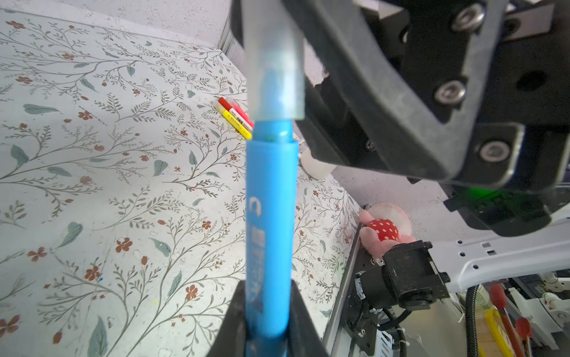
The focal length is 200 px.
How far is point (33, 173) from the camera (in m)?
0.228
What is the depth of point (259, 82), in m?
0.050
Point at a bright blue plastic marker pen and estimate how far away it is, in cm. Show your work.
Pixel: (276, 151)
Edge pixels: (246, 178), (296, 178)
Size in the image = 296 - 246 = 50 px
Real size ≈ 1.4 cm
Distance = focal length × real size / size in the image = 200 × 1.4 / 50 = 5.6 cm
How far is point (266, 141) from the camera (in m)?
0.053
